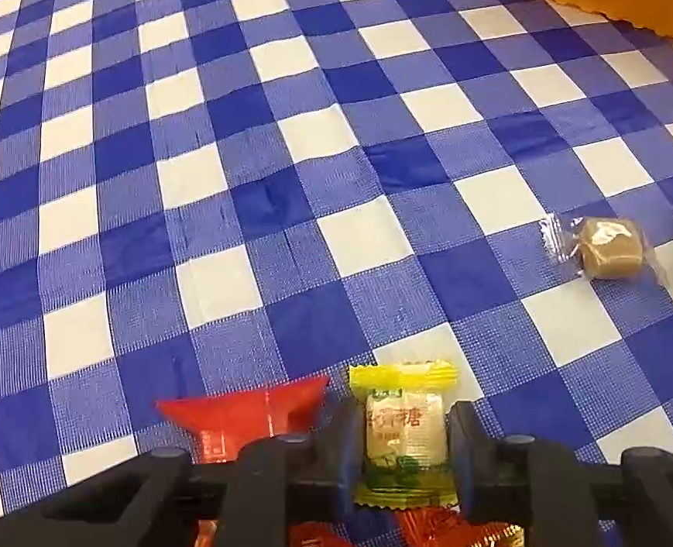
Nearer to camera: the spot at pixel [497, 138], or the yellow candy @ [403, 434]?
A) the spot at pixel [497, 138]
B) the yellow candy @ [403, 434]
B)
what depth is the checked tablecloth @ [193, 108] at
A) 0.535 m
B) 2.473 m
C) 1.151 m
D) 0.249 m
D)
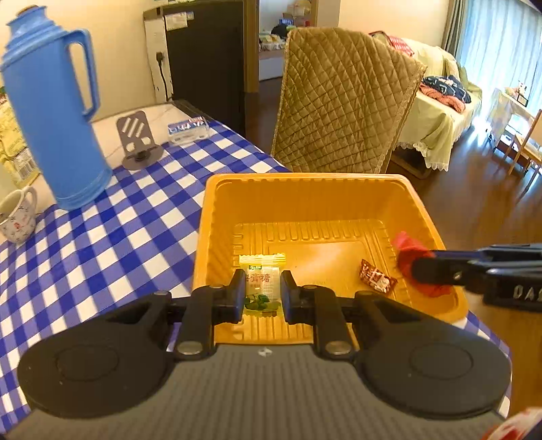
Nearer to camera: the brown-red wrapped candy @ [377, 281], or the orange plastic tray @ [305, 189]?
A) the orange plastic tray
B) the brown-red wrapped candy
B)
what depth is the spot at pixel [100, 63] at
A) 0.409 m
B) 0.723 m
B)
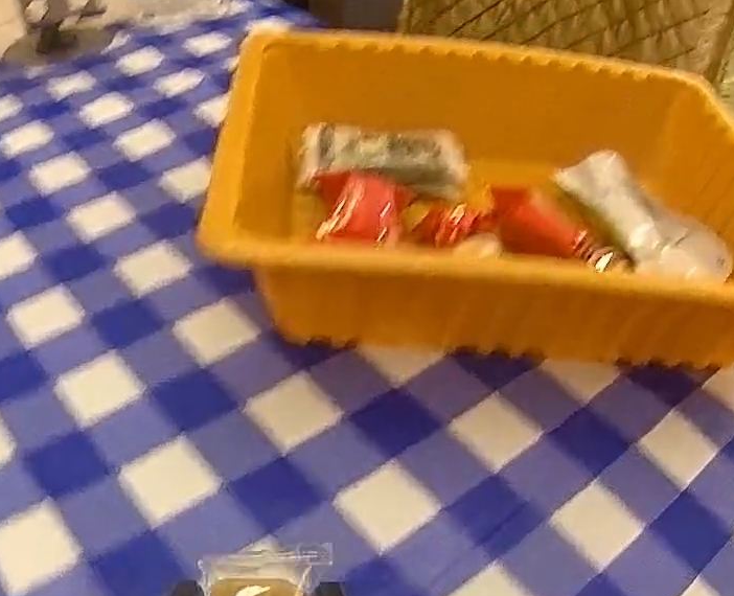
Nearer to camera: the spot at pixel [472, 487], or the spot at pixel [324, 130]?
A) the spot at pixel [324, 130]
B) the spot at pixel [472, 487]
B)
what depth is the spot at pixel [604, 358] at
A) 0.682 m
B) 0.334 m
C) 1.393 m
B)
